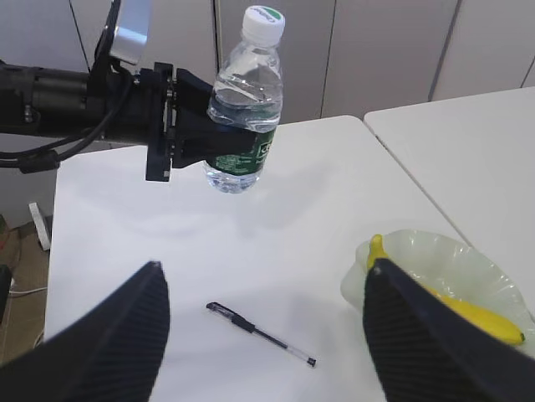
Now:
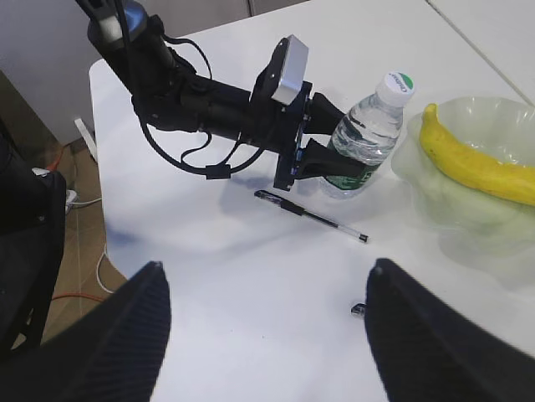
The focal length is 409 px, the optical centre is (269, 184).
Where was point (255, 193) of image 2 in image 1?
[207, 306]
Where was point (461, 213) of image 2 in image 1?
hidden
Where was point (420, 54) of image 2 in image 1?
[370, 184]
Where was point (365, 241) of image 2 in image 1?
[313, 366]
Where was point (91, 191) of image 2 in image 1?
[33, 280]
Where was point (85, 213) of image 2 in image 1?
[21, 304]
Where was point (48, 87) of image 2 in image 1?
[10, 170]
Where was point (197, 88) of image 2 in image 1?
moved
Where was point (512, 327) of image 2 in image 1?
out of view
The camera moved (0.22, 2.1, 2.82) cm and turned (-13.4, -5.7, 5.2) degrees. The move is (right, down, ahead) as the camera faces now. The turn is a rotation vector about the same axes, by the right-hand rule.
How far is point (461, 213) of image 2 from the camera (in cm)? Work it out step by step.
Match in image 1: hidden, so can't triangulate
Depth: about 49.3 cm
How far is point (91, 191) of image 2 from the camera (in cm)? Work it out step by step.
Match in image 1: (33, 280)
Lens distortion: small
With the camera's turn undone = (33, 280) rotated by (13.4, 5.7, -5.2) degrees = (95, 198)
Shift in y = 198 - 191 = 7 px, too small to triangulate
Depth: about 152.8 cm
